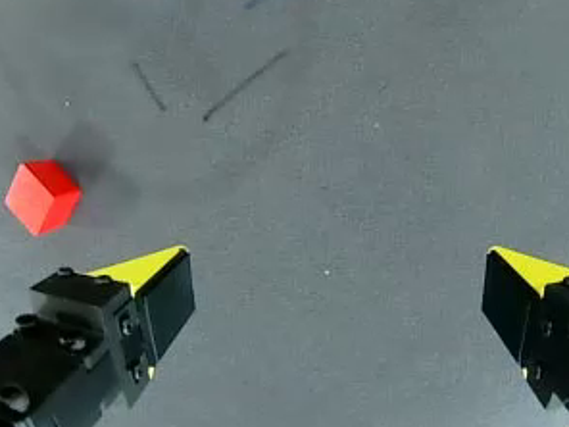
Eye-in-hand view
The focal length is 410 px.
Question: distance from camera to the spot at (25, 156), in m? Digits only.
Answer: 0.226

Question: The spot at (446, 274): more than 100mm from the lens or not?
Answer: yes

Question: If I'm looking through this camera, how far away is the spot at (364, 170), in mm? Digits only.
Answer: 211

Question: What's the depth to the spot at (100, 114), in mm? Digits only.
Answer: 215

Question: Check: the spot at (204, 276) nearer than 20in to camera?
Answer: yes

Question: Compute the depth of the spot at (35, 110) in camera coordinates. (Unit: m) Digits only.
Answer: 0.219

